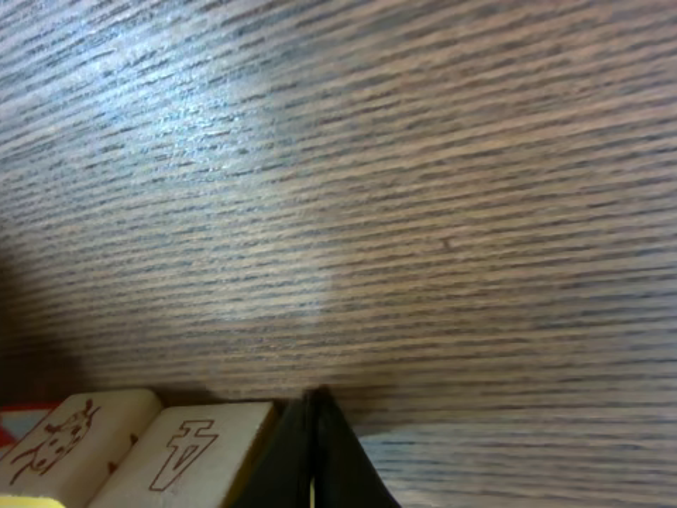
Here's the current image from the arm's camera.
(1) Judge whether point (82,445) lies more than 0.05 meters away from the camera. Return a boolean.
Solution: True
(2) Tell me how far into the scene point (34,315) sits, measured from the camera. (Unit: meters)
Solution: 0.107 meters
(3) Point (141,419) is further than point (440,158) by how much in meters?
Solution: 0.033 meters
(4) What's the range from the camera to point (436,322) in meters?
Solution: 0.081 meters
(5) Is point (389,265) at less than 0.1 meters from the camera? Return a boolean.
Solution: True
(6) Let me know the depth of point (391,256). (Unit: meters)
Solution: 0.077 meters
